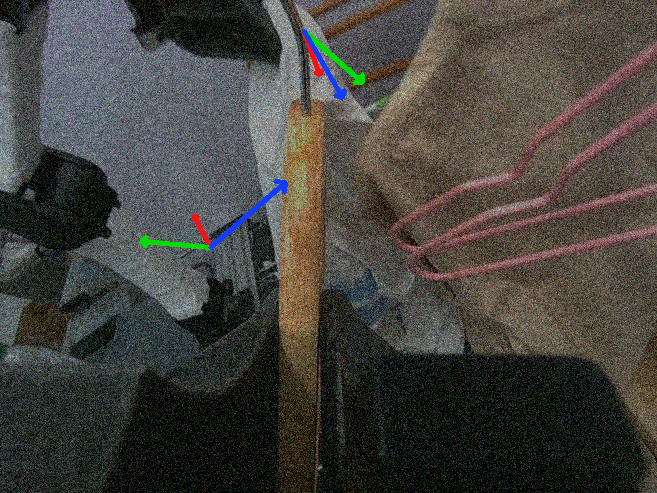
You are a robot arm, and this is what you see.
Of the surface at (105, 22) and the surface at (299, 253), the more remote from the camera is the surface at (105, 22).
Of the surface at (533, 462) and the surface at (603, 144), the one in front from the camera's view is the surface at (533, 462).
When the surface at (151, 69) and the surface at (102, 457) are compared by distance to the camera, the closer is the surface at (102, 457).
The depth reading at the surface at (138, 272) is 20.5 inches.
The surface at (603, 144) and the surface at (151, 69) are 25.7 inches apart.
